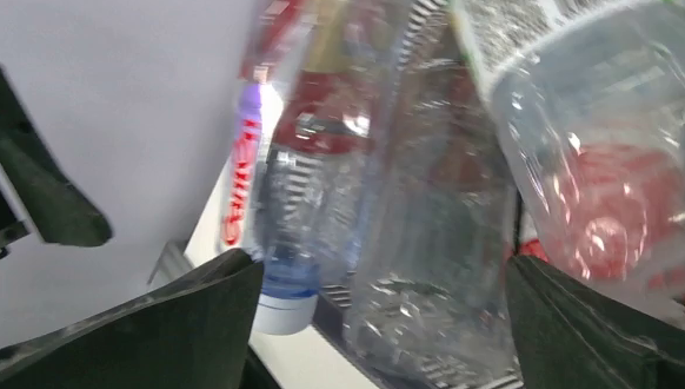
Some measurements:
How much distance separates the camera from the spot at pixel <643, 53>? A rough figure will do. -> approx. 13 cm
From the camera, how far is the spot at pixel <594, 2>? A rough figure will do. -> approx. 13 cm
How much more depth does the spot at pixel <2, 345> have than the spot at pixel <47, 106>? A rough figure will do. -> approx. 14 cm
How far is the spot at pixel <163, 98> from me, looking through this camera? A rough figure will do. -> approx. 78 cm
Is the spot at pixel <34, 298> more in the foreground than the spot at pixel <646, 213>? -> no
